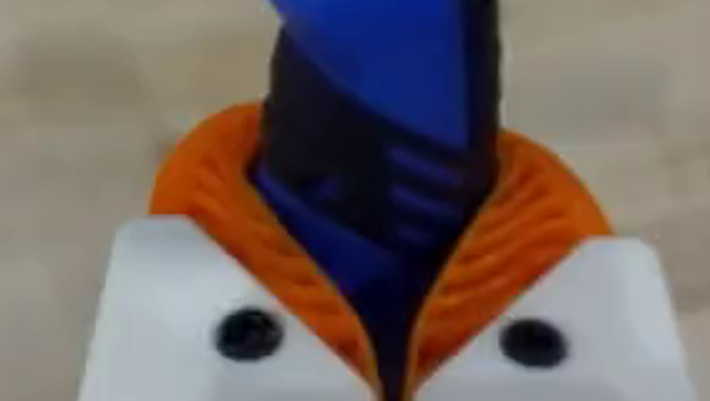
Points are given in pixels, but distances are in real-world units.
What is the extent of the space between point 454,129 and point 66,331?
27.3 cm

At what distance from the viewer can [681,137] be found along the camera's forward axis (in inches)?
17.04

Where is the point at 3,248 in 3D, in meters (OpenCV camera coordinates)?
(-0.145, 0.019, 0.388)

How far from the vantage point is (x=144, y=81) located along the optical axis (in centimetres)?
39.4

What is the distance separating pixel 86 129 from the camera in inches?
15.40

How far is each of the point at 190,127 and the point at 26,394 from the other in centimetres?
12.7

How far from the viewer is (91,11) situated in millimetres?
389

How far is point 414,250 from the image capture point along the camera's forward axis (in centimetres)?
17.2

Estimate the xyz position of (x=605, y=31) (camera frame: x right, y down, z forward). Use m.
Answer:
(0.118, -0.079, 0.426)

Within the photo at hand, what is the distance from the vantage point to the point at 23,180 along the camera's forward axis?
0.39 m

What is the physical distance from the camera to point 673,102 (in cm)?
43.2

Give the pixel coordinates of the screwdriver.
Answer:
[371,29]

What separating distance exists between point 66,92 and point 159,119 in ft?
0.13

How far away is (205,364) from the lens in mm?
131

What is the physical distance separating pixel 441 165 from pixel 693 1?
12.44 inches
